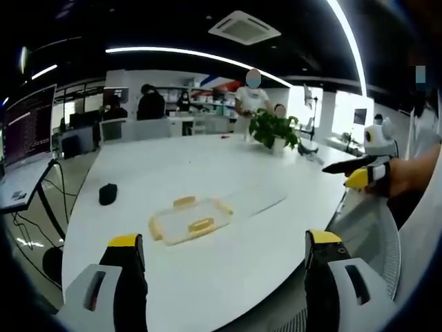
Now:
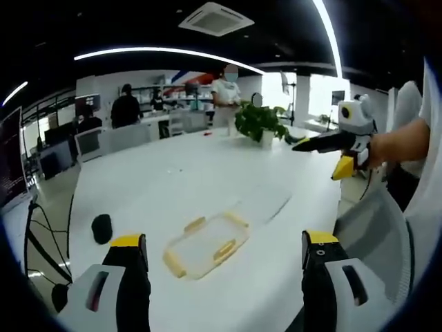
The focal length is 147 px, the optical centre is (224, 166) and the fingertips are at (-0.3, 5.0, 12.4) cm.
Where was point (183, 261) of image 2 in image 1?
[163, 228]
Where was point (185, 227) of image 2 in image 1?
[174, 202]
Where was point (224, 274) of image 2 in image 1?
[197, 247]
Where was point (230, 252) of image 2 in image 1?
[208, 230]
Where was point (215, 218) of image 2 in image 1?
[205, 202]
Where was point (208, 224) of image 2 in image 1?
[197, 205]
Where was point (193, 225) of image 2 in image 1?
[182, 202]
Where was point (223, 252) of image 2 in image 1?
[198, 226]
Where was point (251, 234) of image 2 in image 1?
[233, 220]
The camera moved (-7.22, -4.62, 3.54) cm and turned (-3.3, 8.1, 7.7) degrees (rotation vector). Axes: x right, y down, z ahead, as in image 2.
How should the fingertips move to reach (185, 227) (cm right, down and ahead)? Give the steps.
Same point in image 1: (174, 202)
Lens distortion: small
With the camera's turn undone = (174, 202) rotated by (3.3, -8.1, -7.7) degrees = (156, 203)
Shift in x = 156 − 185 = -29 px
Pixels from centre = 156 − 224 = -68 px
Depth = (focal length × move right − pixels from centre × move ahead) / shift = (147 × (-7.22) − (-68) × 3.54) / (-29) = (-1061.34 − (-240.72)) / (-29) = -820.62 / (-29) = 28.3 cm
Right of the camera ≈ -8.2 cm
Down from the camera ≈ 12.9 cm
From the fingertips = (right, down, depth) − fingertips = (-8.2, 12.9, 28.3) − (-0.3, 5.0, 12.4) = (-7.9, 7.9, 15.9) cm
Would the fingertips close on that exact spot? no
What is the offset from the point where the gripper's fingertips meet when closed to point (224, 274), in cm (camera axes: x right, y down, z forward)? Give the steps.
Same point in image 1: (197, 247)
Lens distortion: too large to triangulate
Estimated depth ≈ 21.8 cm
Right of the camera ≈ -0.1 cm
Down from the camera ≈ 20.0 cm
From the fingertips = (right, down, depth) − fingertips = (-0.1, 20.0, 21.8) − (-0.3, 5.0, 12.4) = (0.2, 15.0, 9.4) cm
Would the fingertips close on that exact spot? no
